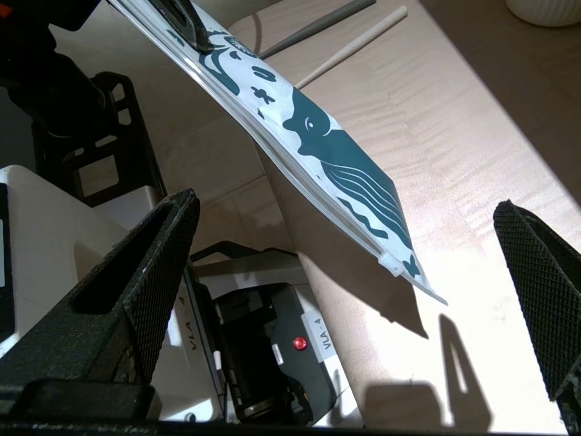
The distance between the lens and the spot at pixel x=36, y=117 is 21 inches.
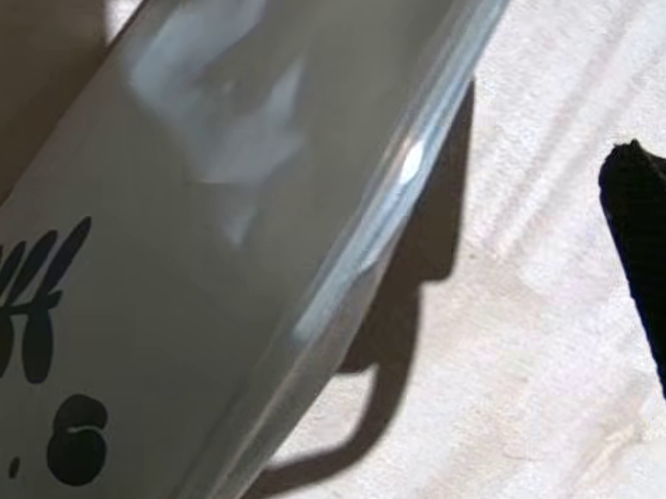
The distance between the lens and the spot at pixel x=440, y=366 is 8 inches.
